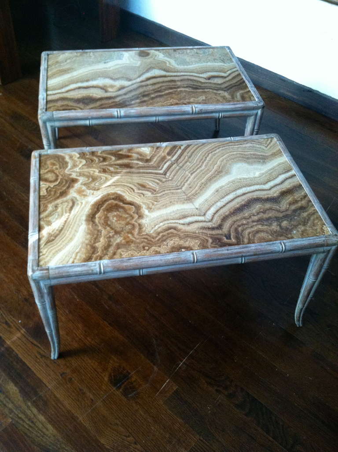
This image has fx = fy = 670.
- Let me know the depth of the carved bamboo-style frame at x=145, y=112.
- around 203.3 centimetres
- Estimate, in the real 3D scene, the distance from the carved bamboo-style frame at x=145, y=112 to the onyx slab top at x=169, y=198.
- around 38.7 centimetres
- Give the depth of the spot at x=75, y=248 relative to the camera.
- around 162.9 centimetres
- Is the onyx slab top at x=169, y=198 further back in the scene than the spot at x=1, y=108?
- no
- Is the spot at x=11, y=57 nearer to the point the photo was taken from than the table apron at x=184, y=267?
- no
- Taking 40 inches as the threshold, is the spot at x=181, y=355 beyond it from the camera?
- yes
